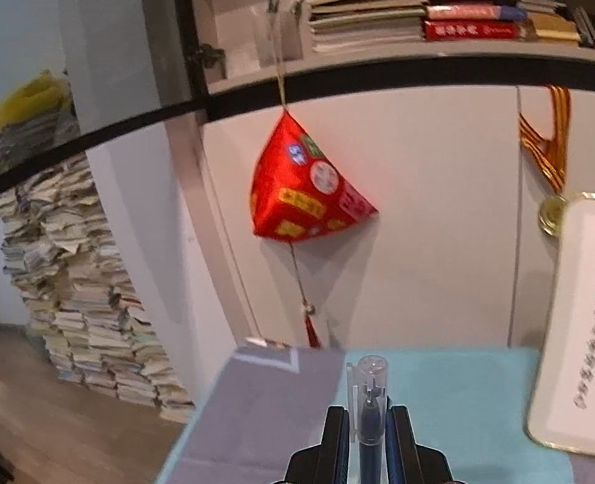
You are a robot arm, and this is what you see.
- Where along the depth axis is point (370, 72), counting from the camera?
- 541 mm
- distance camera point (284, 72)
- 579 mm
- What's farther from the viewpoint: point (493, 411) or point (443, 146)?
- Point (443, 146)
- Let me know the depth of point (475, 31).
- 458 mm
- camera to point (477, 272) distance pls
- 590 mm
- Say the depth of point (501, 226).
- 543 mm
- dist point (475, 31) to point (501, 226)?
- 309 mm
